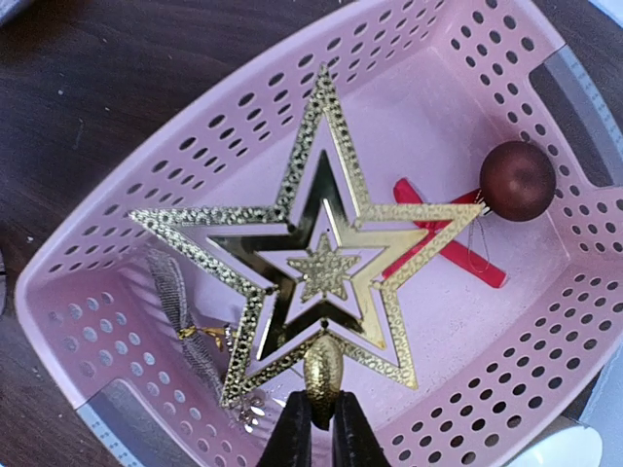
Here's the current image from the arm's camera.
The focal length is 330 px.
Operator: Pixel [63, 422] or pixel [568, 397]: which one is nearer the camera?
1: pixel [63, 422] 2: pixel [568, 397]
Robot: 2: pixel [568, 397]
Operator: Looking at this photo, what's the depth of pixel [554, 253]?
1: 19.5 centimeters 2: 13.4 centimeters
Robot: 1: 19.5 centimeters
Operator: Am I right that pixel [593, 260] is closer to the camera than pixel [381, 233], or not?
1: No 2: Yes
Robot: 1: No
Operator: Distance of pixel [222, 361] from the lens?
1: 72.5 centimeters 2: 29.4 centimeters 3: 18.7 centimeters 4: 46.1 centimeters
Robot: 3: 18.7 centimeters
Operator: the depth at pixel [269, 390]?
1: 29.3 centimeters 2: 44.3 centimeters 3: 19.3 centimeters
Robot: 3: 19.3 centimeters
